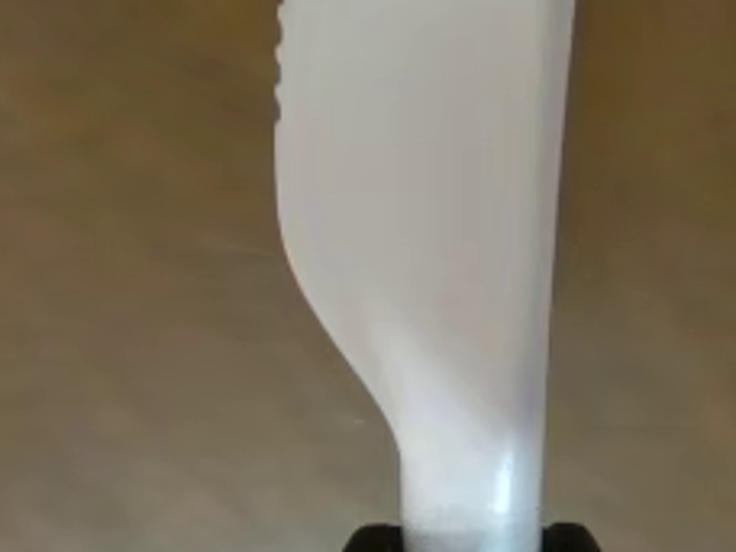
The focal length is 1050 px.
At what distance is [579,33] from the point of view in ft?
0.524

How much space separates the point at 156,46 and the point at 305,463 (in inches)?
2.83

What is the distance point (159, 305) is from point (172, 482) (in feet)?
0.103

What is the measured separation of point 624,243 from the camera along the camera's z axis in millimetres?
171

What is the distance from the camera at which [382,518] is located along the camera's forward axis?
0.604ft

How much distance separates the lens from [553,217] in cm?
16.7

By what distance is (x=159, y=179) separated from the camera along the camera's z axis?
0.165 metres

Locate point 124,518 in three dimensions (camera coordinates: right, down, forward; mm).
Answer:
(-40, 40, 183)

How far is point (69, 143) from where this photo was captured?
162 millimetres

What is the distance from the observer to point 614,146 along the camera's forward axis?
0.166 metres

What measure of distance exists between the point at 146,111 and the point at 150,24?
0.043ft

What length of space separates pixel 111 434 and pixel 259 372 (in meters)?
0.026

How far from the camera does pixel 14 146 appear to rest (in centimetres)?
16.2

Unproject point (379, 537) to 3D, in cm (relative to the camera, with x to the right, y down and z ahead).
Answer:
(0.1, 2.2, 9.1)

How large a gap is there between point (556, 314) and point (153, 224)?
66 millimetres

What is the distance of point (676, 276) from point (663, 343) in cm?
1.2

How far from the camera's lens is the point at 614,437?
0.181 metres

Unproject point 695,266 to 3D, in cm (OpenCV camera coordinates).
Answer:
(5.5, -0.2, 17.3)
